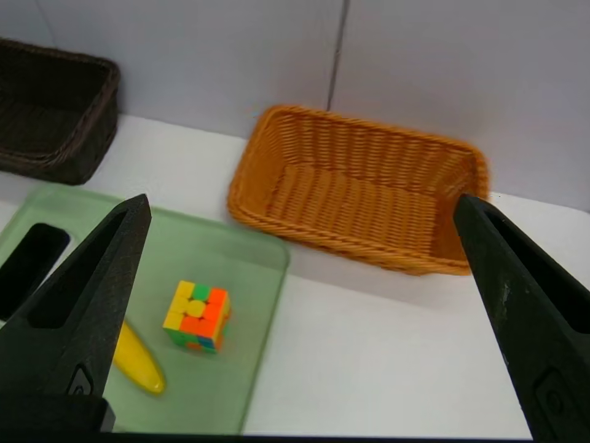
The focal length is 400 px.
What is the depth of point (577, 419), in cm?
6.7
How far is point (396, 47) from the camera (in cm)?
44.8
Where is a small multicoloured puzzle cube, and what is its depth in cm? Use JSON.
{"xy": [198, 314], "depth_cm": 42.6}
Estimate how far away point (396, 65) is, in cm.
46.7
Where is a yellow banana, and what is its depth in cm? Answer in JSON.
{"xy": [133, 360], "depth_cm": 42.1}
